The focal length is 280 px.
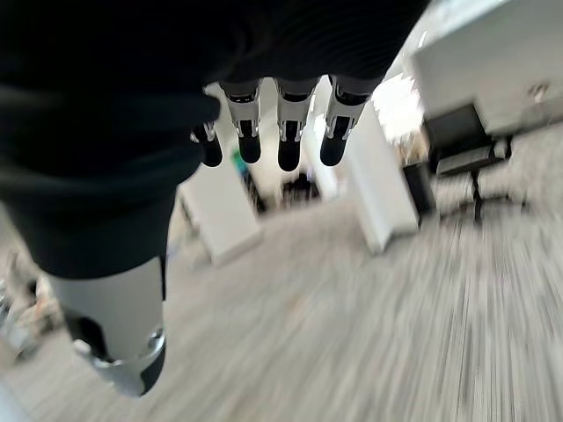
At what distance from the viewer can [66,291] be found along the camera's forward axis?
1.95 inches

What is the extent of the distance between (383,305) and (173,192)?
1533mm

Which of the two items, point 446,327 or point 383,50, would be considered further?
point 446,327

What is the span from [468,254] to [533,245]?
0.909 feet

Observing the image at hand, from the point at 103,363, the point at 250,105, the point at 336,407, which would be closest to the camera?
the point at 103,363

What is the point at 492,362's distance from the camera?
34.16 inches

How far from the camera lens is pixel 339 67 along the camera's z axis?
72mm

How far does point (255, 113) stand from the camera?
5.64 inches

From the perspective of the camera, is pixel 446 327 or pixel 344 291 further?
pixel 344 291

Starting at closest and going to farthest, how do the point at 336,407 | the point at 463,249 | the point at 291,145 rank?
the point at 291,145 → the point at 336,407 → the point at 463,249

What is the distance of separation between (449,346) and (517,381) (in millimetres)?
232

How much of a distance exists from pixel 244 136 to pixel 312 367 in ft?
4.041

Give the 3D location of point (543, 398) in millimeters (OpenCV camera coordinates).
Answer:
(726, 457, 699)

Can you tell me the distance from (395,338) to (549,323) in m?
0.502

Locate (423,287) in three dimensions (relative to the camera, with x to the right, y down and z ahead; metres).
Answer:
(0.805, 0.321, 1.419)

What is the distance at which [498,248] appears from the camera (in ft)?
4.809

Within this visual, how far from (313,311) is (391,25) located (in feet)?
5.484

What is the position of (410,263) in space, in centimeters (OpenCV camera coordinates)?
(88.7, 23.9, 170.8)

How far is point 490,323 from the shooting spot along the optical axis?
1.020 m

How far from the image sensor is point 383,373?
3.284 ft

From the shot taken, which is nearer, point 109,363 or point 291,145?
point 109,363

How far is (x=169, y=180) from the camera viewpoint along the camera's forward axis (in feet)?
0.190

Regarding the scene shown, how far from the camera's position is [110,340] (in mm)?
56
